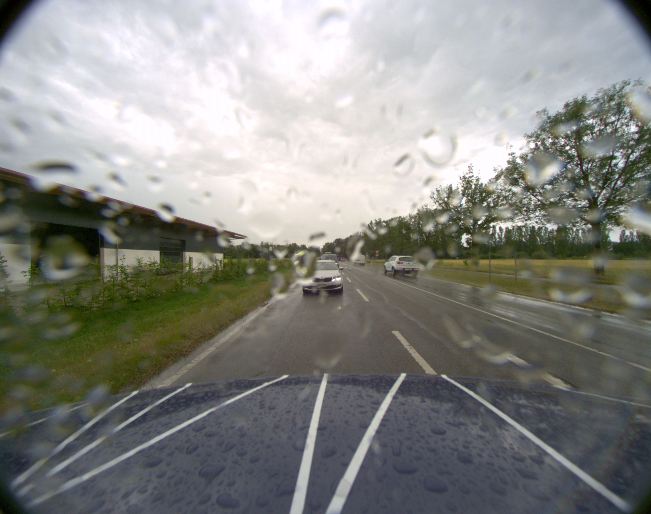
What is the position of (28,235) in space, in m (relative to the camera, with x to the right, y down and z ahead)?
(-23.64, -1.89, 18.10)

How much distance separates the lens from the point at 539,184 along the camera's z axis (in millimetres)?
17691

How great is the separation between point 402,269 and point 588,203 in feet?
43.3

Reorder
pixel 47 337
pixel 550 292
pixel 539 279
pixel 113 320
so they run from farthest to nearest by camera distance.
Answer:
1. pixel 539 279
2. pixel 550 292
3. pixel 113 320
4. pixel 47 337

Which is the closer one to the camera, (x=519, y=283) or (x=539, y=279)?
(x=519, y=283)

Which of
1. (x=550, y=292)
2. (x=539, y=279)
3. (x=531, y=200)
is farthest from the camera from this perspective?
(x=531, y=200)

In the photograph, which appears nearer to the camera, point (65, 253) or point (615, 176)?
point (615, 176)

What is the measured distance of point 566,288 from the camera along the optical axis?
11.6 m

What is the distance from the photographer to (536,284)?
1342 cm

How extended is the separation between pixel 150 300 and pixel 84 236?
51188 millimetres

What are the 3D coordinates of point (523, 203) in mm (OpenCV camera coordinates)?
(14075, -4016, 16357)

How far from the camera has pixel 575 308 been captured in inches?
285

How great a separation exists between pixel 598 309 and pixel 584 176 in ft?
43.7

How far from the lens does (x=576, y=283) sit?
14573mm

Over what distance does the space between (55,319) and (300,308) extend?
21.9 feet

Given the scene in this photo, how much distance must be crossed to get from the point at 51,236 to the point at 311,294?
174 ft

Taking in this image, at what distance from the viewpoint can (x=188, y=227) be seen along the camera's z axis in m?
38.9

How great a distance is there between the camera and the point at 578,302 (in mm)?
8878

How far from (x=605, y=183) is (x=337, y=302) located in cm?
1897

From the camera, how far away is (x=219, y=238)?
50.2m

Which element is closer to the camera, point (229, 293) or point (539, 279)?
point (229, 293)

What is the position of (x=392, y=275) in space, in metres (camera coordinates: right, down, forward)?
(5.21, 1.22, 18.02)

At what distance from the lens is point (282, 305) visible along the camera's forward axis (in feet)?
26.4
